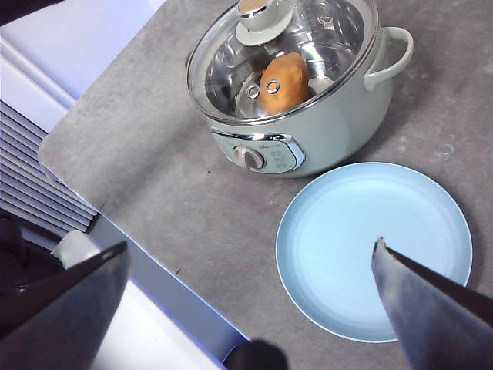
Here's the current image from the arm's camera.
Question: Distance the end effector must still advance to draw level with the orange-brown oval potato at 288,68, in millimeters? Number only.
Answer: 340

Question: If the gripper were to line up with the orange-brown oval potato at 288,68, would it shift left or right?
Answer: right

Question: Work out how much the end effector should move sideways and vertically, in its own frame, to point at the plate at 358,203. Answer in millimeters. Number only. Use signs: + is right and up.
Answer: 128, -101

